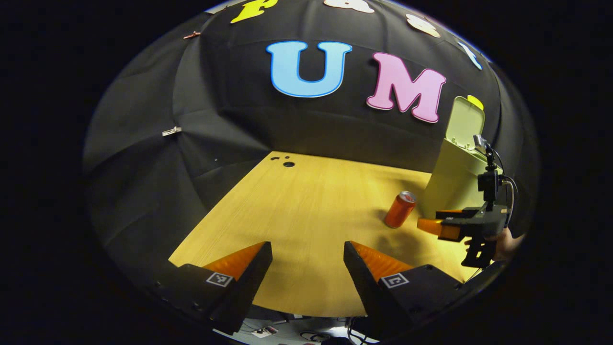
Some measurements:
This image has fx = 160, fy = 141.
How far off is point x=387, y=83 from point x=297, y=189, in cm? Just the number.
60.7
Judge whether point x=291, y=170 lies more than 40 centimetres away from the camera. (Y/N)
Y.
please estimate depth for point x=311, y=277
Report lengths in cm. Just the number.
26.0
